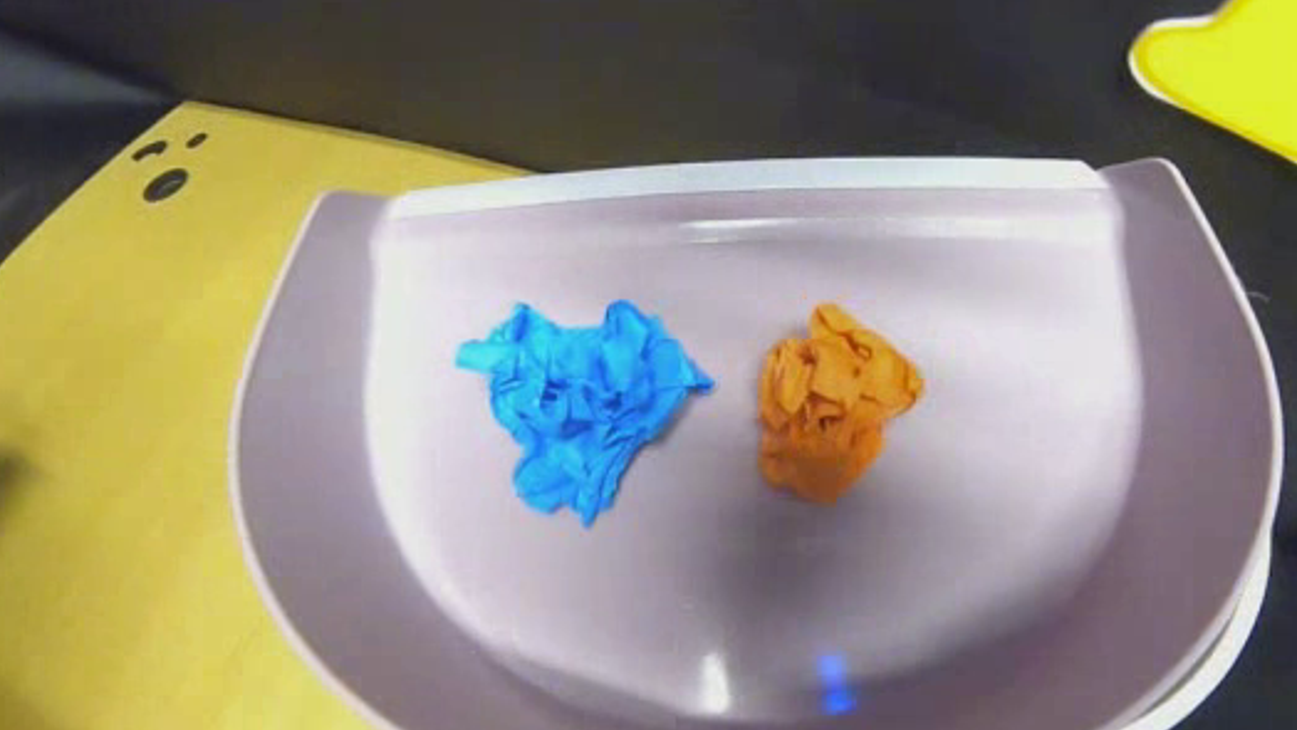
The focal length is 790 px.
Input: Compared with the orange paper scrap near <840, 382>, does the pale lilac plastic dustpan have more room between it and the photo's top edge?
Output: Yes.
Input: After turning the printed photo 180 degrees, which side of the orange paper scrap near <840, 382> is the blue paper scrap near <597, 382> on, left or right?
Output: Right.
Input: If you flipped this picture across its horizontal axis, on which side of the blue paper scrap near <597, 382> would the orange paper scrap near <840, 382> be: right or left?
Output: Right.
